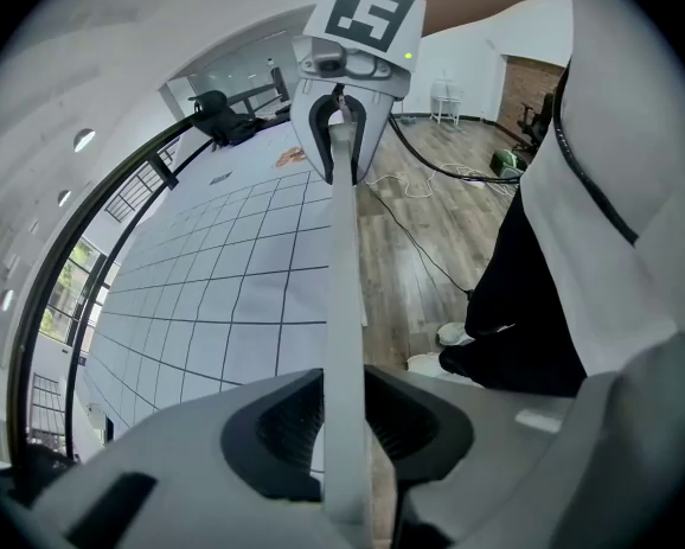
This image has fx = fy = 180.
> Give the depth of pixel x=446, y=179 relative to the camera. (in inches) Digits only.
57.7
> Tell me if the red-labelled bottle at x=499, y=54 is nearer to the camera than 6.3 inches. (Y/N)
No red-labelled bottle in this image
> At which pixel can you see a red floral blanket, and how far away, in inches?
Not in frame
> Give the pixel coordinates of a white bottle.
No white bottle in this image
